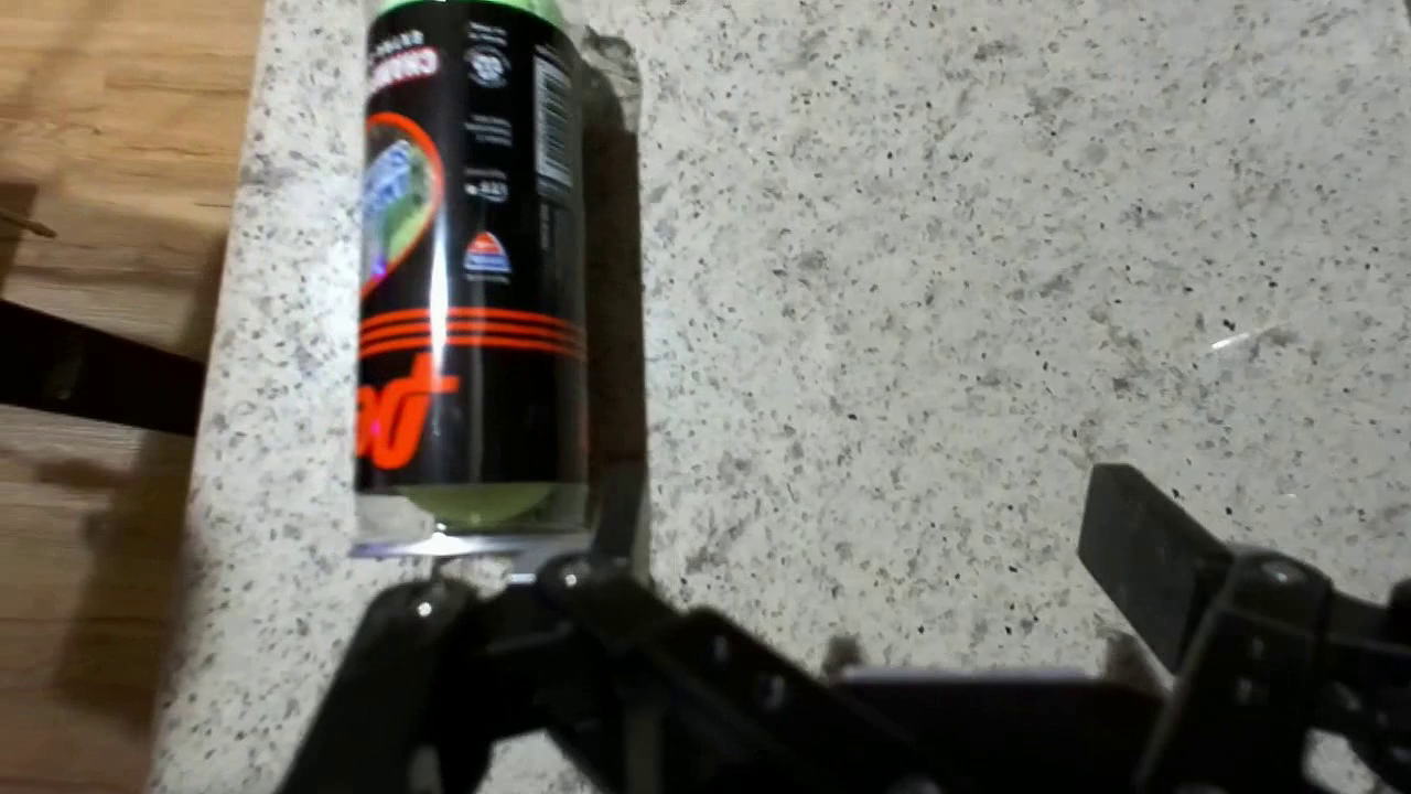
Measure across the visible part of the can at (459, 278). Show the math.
Actual size ≈ 6.6 cm
Endpoints: (363, 278), (582, 278)
Size in pixels = 582 − 363 = 219 px
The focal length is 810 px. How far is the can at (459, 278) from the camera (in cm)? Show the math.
Depth = focal length × actual size ÷ size in pixels = 810 × 6.6 ÷ 219 = 24.4 cm
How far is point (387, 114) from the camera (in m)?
0.248
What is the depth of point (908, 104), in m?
0.325
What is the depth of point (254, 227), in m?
0.314
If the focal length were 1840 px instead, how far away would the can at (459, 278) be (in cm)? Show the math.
Depth = focal length × actual size ÷ size in pixels = 1840 × 6.6 ÷ 219 = 55.5 cm
